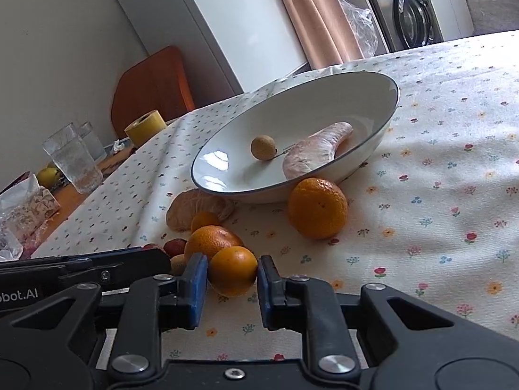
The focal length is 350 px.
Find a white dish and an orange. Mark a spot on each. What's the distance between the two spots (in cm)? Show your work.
White dish: at (361, 99), depth ≈ 31.9 cm
Orange: at (317, 205), depth ≈ 20.8 cm
Gap in the image plane ≈ 11.8 cm
Depth gap = 31.9 − 20.8 = 11.1 cm
Distance = √(gap in the image plane² + depth gap²) = √(11.8² + 11.1²) = 16.2 cm
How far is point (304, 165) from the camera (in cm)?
26.0
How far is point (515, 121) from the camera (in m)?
0.200
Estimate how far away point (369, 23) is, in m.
1.354
